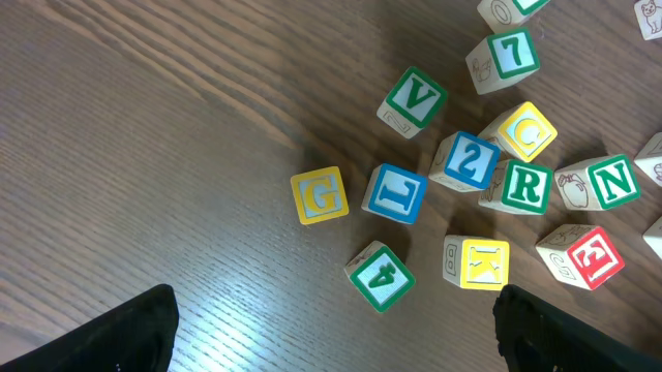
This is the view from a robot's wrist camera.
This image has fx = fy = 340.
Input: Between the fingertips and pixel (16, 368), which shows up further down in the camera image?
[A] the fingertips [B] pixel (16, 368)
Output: B
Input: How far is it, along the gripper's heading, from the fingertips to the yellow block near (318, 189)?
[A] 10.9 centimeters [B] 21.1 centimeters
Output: A
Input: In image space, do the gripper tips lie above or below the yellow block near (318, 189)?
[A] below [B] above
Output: A
